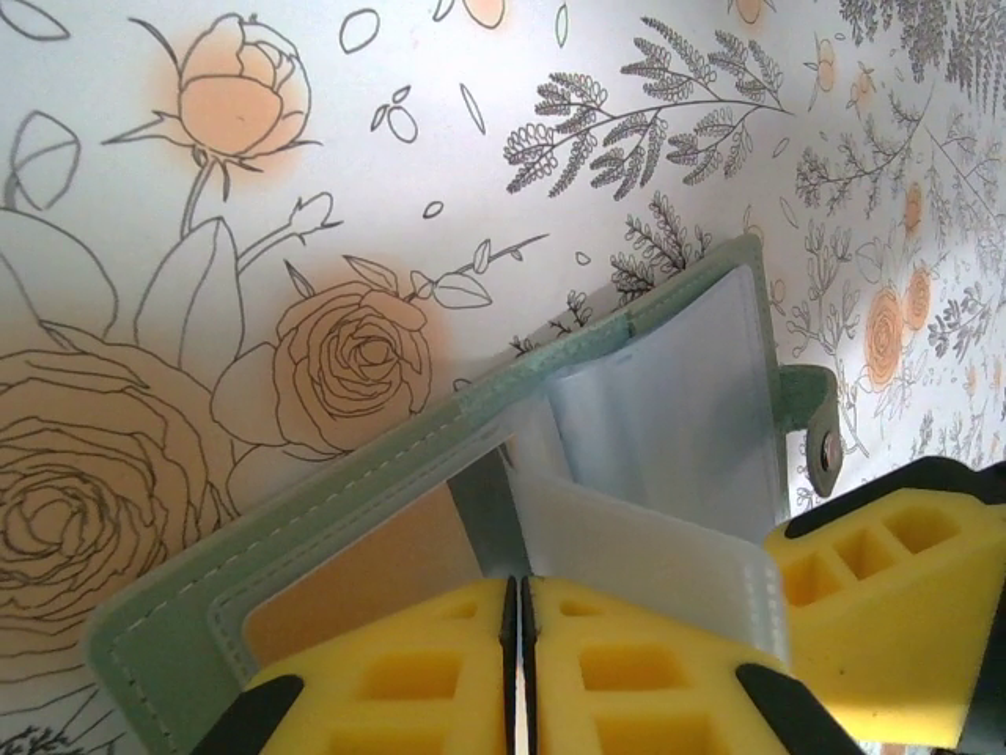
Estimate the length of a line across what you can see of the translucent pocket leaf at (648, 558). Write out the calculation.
Actual span ≈ 4.3 cm
Edge pixels: (519, 513), (783, 607)
Apparent span = √((783 − 519)² + (607 − 513)²) = 280 px
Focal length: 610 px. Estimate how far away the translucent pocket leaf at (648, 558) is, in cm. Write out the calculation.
Distance = focal length × actual span / apparent span = 610 × 4.3 / 280 = 9.4 cm
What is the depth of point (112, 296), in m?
0.072
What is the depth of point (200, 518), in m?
0.080
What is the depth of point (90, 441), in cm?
7.2
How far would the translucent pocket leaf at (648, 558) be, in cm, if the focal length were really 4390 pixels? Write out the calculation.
Distance = focal length × actual span / apparent span = 4390 × 4.3 / 280 = 67.4 cm
